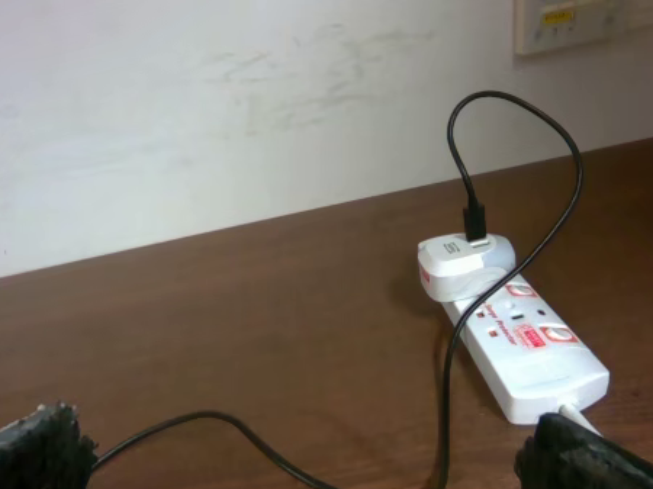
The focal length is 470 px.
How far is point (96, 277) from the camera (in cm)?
57.0
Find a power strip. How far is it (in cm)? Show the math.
Pixel: (543, 372)
Edges: (479, 308), (575, 414)
Size in pixels = sqrt((575 - 479)^2 + (414 - 308)^2) = 143 px
Physical size ≈ 9.5 cm
Distance from the camera = focal length * physical size / size in pixels = 470 * 9.5 / 143 = 31.2 cm
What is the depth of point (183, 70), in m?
0.533
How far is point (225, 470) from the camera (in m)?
0.296
